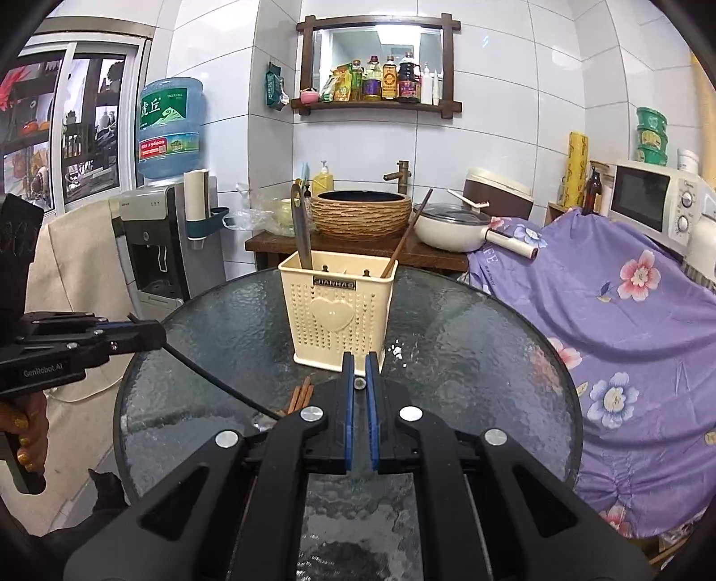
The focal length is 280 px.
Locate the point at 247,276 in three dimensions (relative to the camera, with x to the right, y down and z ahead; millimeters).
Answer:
(-289, -31, 686)

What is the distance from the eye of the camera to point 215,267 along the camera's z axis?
1055mm

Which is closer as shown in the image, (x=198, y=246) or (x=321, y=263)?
(x=321, y=263)

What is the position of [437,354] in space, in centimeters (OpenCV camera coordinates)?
(13.2, 11.0, 43.3)

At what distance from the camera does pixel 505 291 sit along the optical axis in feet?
2.50

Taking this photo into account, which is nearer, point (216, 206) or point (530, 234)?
point (530, 234)

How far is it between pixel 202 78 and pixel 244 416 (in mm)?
1229

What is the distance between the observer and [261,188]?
102.2 cm

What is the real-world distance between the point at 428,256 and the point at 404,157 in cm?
58.7

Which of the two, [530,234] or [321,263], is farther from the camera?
[530,234]

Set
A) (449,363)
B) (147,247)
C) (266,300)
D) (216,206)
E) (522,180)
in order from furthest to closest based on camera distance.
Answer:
1. (522,180)
2. (216,206)
3. (147,247)
4. (266,300)
5. (449,363)

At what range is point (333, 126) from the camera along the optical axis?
3.774 ft

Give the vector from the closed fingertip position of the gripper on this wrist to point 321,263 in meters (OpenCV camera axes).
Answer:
(-0.053, -0.073, 0.265)

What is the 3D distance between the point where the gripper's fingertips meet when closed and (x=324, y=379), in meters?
0.27

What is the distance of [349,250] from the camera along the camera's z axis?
35.48 inches

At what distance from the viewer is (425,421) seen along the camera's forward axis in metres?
0.08

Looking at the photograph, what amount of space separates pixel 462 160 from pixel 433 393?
1126mm

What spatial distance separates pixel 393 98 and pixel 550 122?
0.79 metres

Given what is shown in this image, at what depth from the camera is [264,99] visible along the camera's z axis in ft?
2.87

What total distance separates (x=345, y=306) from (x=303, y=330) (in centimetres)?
8.2

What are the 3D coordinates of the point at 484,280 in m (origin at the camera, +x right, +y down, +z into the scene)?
(0.408, -0.024, 0.815)

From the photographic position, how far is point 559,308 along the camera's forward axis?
2.022ft

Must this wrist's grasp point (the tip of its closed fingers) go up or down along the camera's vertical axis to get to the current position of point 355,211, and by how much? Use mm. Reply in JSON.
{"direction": "up", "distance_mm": 289}

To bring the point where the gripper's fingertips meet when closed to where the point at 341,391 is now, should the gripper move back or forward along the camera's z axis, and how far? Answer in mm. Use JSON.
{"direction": "back", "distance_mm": 37}

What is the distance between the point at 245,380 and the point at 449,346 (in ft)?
1.11

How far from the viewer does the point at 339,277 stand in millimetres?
321

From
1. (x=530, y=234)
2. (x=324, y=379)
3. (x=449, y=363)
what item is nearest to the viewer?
(x=324, y=379)
